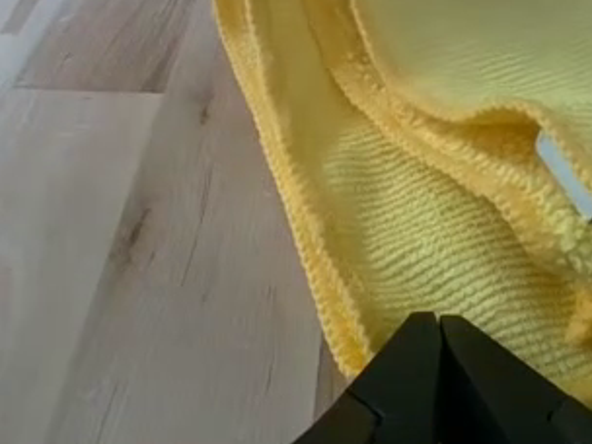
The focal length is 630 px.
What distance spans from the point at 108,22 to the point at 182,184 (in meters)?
0.06

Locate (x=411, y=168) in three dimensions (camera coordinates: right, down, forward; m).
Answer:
(0.024, -0.011, 0.128)

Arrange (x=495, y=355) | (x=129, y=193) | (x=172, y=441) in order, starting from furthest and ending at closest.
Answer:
(x=129, y=193), (x=172, y=441), (x=495, y=355)

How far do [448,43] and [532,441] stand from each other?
4.06 inches

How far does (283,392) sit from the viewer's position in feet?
0.35

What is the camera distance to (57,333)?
11.8cm

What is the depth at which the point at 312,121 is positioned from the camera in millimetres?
137

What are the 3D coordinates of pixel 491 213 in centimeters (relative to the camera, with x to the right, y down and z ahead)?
(3.7, -0.2, 11.7)

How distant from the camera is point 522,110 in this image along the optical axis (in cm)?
11.0

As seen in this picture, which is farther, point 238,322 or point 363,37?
point 363,37

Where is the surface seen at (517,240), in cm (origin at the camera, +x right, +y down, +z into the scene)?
(4.1, 0.3, 11.3)

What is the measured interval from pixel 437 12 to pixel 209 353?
9.3cm

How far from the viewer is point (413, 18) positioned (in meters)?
0.14

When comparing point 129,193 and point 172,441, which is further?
point 129,193

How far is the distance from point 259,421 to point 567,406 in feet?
0.17

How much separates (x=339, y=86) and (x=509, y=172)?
1.89 inches

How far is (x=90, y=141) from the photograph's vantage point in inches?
5.77

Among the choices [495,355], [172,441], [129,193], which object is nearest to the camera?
[495,355]

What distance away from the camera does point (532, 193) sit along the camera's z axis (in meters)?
0.11

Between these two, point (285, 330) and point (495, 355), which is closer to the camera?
point (495, 355)

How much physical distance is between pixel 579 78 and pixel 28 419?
0.413ft

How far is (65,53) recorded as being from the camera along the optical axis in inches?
6.52

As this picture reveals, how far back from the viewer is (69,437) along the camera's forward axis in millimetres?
107
